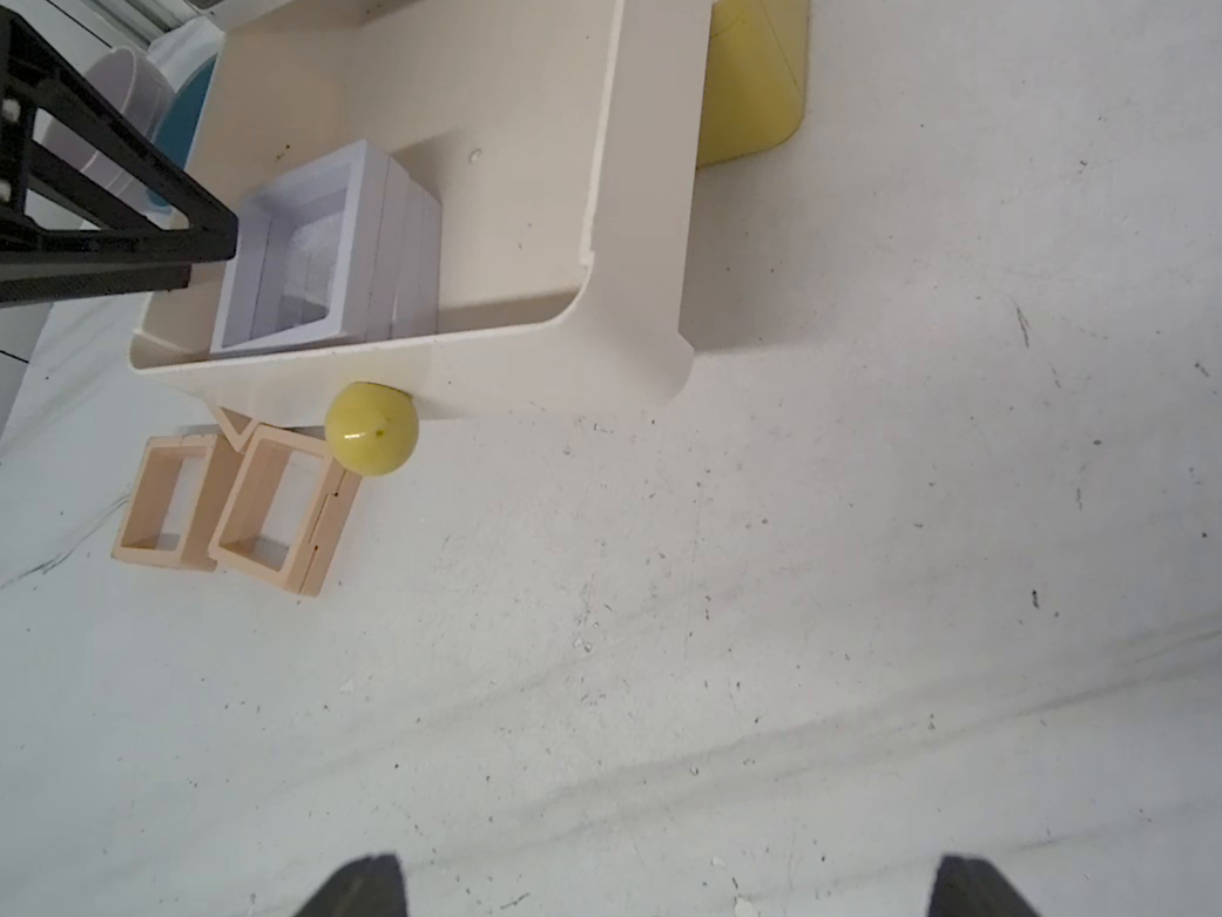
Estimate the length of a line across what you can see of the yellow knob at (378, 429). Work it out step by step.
Physical size ≈ 2.8 cm
Edge pixels: (325, 429), (417, 429)
Size in pixels = 417 - 325 = 92 px
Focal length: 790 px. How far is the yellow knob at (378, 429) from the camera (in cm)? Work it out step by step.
Distance from the camera = focal length · physical size / size in pixels = 790 · 2.8 / 92 = 24.0 cm
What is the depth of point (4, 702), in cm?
48.2
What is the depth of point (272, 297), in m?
0.287
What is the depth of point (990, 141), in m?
0.295
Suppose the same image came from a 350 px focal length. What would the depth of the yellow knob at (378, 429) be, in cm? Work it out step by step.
Distance from the camera = focal length · physical size / size in pixels = 350 · 2.8 / 92 = 10.7 cm
